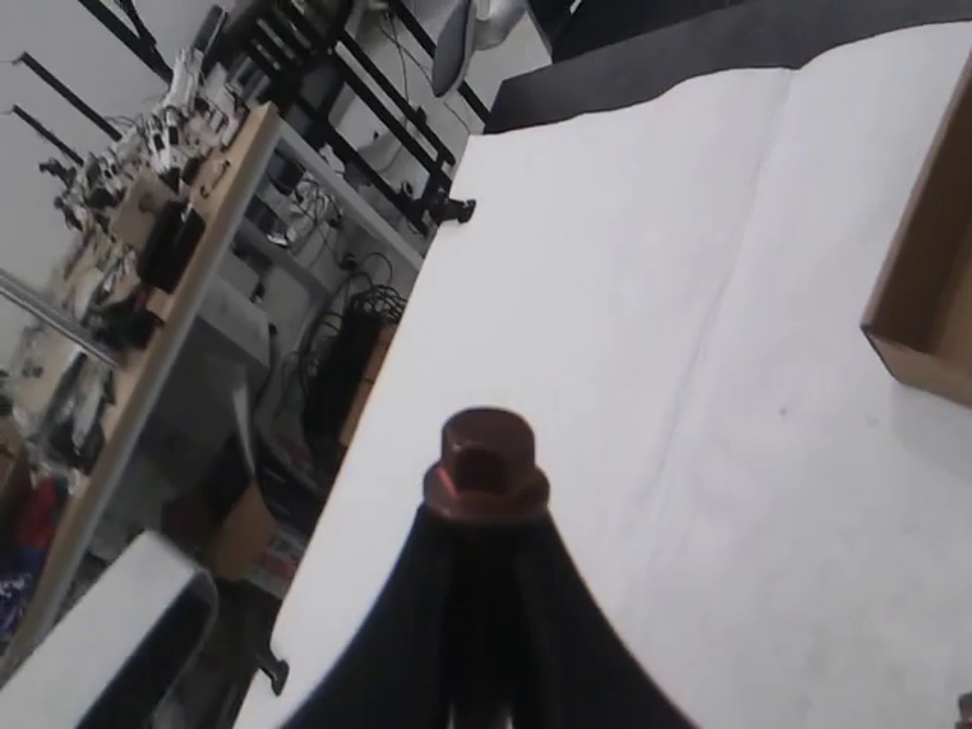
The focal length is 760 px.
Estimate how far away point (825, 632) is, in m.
0.351
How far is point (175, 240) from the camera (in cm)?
145.3
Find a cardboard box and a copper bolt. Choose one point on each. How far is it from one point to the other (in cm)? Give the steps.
Cardboard box: pixel (916, 325), depth ~ 36.0 cm
Copper bolt: pixel (488, 479), depth ~ 10.4 cm
Difference in the image plane ~ 20.0 cm
Depth difference = 36.0 - 10.4 = 25.6 cm
Straight-line distance = sqrt(difference in the image plane**2 + depth difference**2) = sqrt(20.0**2 + 25.6**2) = 32.5 cm
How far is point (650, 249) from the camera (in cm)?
56.6
